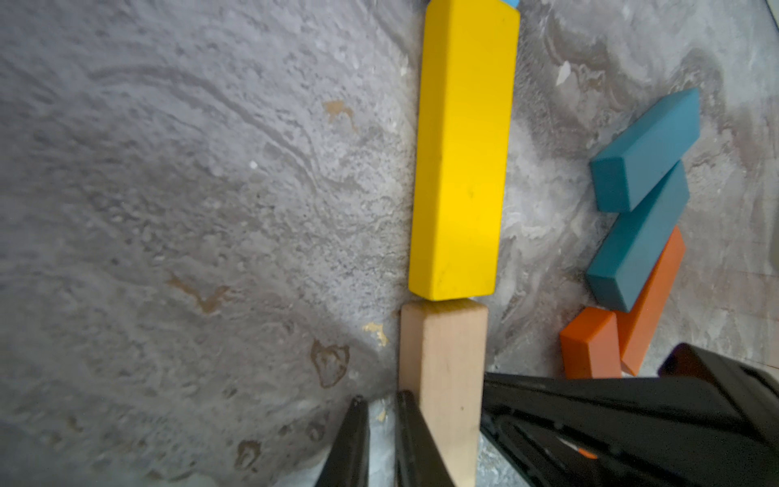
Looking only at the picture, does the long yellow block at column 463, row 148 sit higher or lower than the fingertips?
The long yellow block at column 463, row 148 is higher in the picture.
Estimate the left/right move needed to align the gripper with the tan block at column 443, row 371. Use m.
Just about 0.020 m right.
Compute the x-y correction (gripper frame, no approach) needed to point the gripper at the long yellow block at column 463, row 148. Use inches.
Go 1.0 in right and 3.0 in up.
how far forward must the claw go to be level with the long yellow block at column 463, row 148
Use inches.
It's 1.0 in.
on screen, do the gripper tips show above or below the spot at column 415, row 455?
The gripper tips appear above the spot at column 415, row 455 in the photo.
